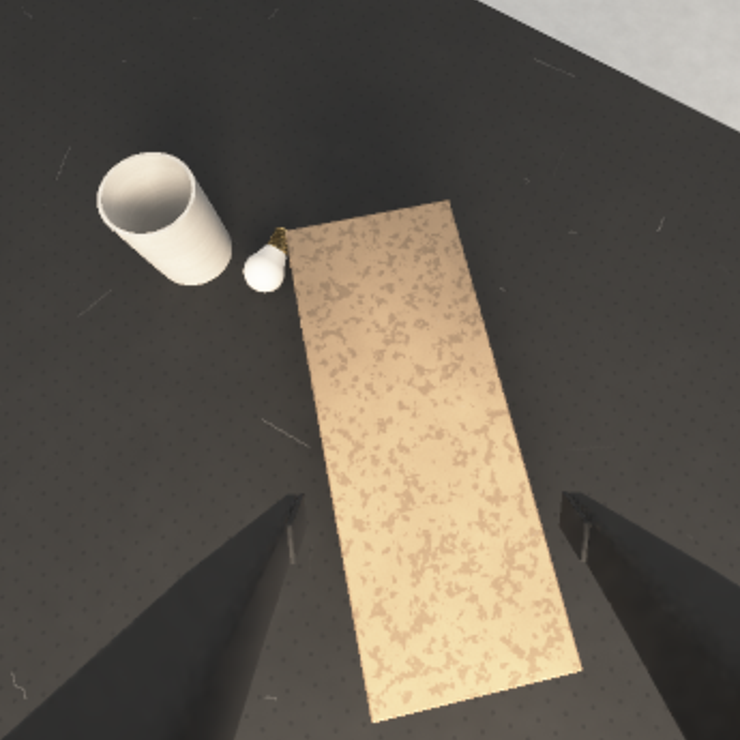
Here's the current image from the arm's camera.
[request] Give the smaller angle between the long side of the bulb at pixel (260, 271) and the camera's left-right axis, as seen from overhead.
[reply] 65°.
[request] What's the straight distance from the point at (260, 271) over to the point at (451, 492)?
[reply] 167 millimeters.
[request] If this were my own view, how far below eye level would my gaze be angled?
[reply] 75°.
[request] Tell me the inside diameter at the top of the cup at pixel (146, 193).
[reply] 47 millimeters.
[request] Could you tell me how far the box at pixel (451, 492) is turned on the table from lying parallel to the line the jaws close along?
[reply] 78°.
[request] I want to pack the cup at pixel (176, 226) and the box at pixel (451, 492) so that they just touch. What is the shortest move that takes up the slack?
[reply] 58 millimeters.
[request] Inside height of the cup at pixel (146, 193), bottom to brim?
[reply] 54 millimeters.
